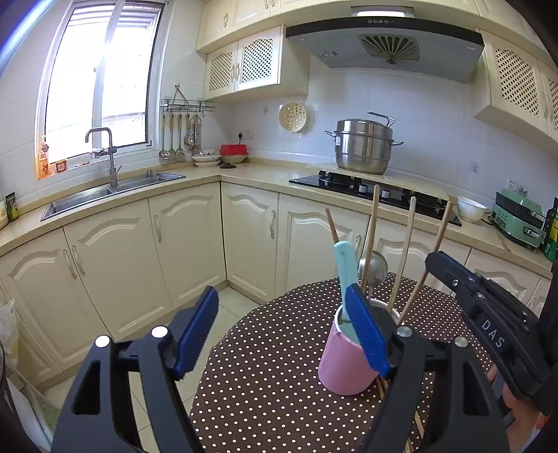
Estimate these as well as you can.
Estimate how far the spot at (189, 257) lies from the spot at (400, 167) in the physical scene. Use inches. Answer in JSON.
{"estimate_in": 49.2}
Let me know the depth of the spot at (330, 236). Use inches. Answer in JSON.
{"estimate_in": 32.3}
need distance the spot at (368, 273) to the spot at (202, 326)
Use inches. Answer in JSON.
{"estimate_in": 7.7}
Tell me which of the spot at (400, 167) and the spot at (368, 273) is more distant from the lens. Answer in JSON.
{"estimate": "spot at (400, 167)"}
